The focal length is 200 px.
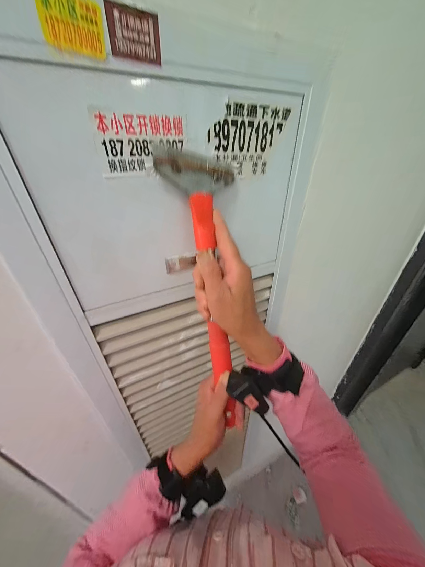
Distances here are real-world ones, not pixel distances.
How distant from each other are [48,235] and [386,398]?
2252 millimetres

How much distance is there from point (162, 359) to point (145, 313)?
0.107 metres

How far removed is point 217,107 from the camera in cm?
21.5

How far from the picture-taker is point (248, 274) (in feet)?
0.774

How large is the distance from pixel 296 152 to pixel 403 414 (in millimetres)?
2077

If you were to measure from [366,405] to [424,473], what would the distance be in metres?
0.458

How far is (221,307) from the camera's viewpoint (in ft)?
0.739

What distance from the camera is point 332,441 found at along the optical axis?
0.821 feet

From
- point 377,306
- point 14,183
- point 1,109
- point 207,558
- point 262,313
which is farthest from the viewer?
point 377,306

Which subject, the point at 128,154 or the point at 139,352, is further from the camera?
the point at 139,352

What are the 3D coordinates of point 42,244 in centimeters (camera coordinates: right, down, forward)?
(-16.9, -3.9, 20.2)

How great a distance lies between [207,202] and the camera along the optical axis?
23.7 cm

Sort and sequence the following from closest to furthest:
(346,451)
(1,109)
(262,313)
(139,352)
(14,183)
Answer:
(1,109)
(14,183)
(346,451)
(139,352)
(262,313)

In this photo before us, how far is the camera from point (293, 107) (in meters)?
0.255

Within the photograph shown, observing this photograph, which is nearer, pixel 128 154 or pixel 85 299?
pixel 128 154

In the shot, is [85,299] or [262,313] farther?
[262,313]

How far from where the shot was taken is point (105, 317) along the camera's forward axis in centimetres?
27.8

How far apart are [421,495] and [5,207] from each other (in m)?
2.275

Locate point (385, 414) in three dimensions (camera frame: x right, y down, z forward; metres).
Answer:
(1.331, 1.009, 1.563)

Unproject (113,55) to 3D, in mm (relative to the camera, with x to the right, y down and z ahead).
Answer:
(-80, -184, 164)

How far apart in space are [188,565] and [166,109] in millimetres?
451

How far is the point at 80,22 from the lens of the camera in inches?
5.82

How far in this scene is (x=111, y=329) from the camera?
11.48 inches
